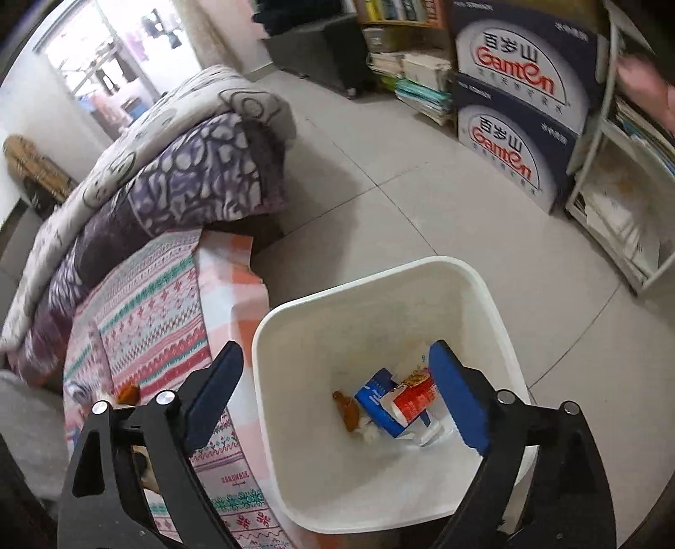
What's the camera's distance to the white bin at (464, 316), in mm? 255 millimetres.
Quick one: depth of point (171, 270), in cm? 33 centimetres.
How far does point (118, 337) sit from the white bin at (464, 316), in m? 0.50 metres.
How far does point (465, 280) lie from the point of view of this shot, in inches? 9 inches.
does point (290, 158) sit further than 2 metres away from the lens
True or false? False.
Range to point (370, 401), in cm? 37 centimetres.
